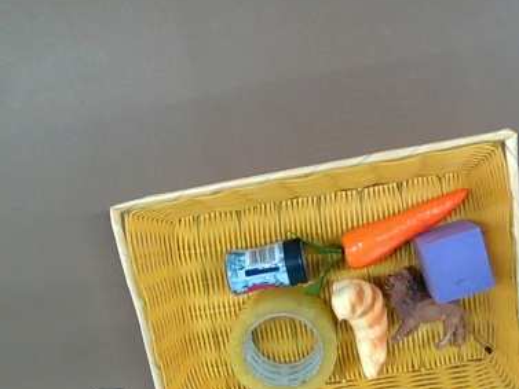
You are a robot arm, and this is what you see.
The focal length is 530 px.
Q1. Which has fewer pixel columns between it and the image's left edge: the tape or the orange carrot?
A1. the tape

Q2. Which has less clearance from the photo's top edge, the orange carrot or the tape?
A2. the orange carrot

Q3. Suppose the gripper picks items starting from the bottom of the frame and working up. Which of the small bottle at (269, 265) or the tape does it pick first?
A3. the tape

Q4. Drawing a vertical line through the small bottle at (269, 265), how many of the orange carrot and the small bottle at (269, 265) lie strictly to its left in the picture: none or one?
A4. none

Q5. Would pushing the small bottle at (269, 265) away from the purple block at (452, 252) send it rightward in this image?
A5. no

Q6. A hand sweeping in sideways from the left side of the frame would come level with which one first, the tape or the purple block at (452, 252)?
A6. the tape

